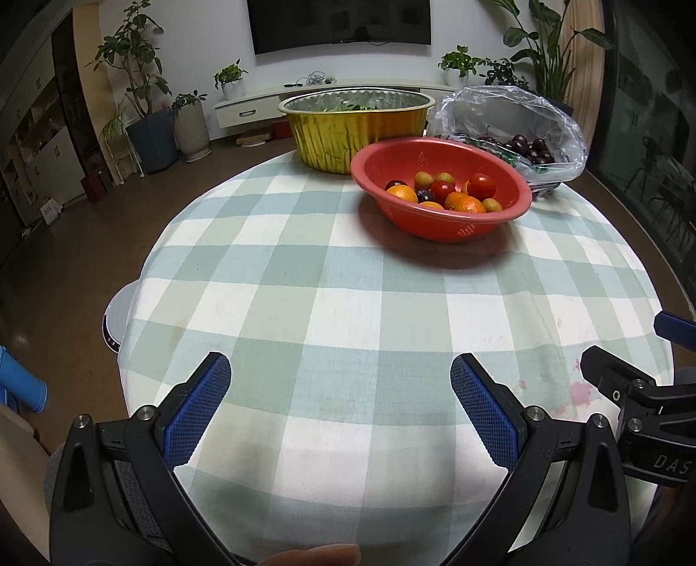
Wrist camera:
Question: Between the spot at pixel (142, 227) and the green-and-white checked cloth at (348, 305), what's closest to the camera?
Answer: The green-and-white checked cloth at (348, 305)

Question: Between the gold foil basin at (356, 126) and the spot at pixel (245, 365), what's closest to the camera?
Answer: The spot at pixel (245, 365)

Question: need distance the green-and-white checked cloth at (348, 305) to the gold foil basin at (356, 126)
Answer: 22.6 cm

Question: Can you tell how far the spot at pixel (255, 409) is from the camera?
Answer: 15.7 cm

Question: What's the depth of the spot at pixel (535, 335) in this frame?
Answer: 17.4 cm

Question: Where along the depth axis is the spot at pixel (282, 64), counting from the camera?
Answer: 156.6 cm

